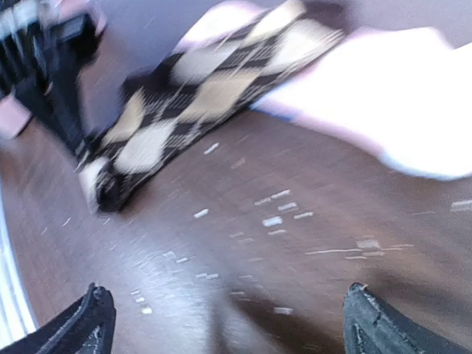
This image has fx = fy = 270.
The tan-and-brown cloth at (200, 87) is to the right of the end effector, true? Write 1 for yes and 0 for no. 0
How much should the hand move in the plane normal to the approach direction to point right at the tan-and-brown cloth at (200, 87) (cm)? left by 1.8 centimetres, up by 5.7 centimetres
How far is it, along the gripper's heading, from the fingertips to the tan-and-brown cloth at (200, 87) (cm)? 13.2 centimetres
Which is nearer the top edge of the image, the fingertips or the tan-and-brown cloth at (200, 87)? the tan-and-brown cloth at (200, 87)
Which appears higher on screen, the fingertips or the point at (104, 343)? the fingertips
